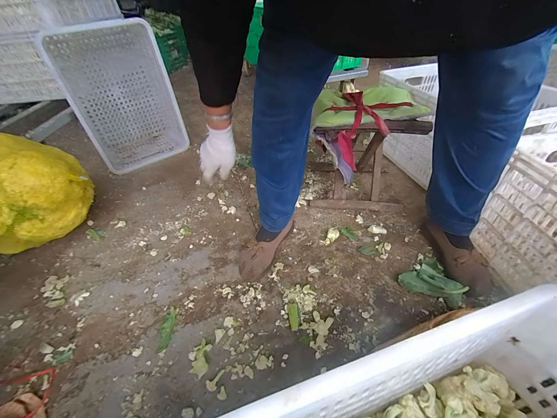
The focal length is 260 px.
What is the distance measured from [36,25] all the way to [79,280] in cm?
104.7

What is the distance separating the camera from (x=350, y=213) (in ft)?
2.636

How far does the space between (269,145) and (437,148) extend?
0.383 metres

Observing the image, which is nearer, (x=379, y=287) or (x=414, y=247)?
(x=379, y=287)

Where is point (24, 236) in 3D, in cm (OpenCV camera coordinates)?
(-64.4, 7.0, 65.1)

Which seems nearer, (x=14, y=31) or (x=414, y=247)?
(x=414, y=247)

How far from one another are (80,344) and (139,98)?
3.431 ft

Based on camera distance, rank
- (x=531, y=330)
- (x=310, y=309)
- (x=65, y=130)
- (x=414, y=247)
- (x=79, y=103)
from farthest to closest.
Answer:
1. (x=65, y=130)
2. (x=79, y=103)
3. (x=414, y=247)
4. (x=310, y=309)
5. (x=531, y=330)

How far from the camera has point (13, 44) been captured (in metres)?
1.113

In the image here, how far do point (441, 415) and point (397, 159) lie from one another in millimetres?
777

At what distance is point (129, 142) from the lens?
1233 millimetres

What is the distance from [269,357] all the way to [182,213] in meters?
0.537

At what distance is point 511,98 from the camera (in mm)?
408

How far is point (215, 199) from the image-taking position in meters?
0.890

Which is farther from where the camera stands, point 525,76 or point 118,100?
point 118,100

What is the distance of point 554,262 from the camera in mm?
469

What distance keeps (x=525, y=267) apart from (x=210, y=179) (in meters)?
0.704

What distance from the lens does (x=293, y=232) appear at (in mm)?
761

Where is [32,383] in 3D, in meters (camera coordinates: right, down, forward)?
(-0.477, 0.338, 0.502)

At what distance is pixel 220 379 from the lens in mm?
491

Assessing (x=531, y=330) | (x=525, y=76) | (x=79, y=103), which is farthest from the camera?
(x=79, y=103)

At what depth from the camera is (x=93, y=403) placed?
1.564 feet

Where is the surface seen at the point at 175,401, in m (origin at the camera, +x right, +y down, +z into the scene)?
(-0.189, 0.353, 0.473)
